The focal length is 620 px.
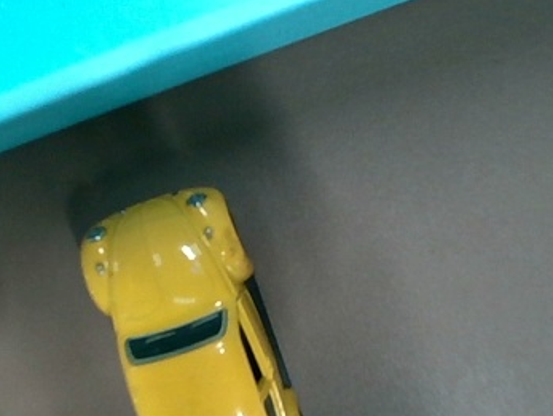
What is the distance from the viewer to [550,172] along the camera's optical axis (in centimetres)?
19.5

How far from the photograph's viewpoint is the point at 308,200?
0.643 ft

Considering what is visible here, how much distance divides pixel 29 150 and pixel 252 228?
2.97 inches

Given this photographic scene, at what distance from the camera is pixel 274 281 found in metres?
0.199

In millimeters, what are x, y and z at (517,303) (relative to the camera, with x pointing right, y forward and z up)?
(77, 201, -31)

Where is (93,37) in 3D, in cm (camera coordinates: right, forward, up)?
(-5.6, 19.0, 5.2)

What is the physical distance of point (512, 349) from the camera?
203 mm

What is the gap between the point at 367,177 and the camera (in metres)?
0.195

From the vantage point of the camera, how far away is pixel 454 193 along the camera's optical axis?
0.643ft

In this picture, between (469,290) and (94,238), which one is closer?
(94,238)

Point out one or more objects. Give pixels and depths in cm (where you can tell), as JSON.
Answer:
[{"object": "car", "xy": [196, 354], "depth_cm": 16.5}, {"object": "bin wall", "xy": [196, 61]}]

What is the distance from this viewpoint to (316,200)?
0.196 meters

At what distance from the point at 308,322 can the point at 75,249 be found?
0.080m

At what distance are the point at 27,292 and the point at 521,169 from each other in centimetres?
16.3

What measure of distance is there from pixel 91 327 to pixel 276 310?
6.2 centimetres

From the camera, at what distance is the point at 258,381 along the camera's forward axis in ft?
0.584

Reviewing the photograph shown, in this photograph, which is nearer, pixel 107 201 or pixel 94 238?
pixel 94 238
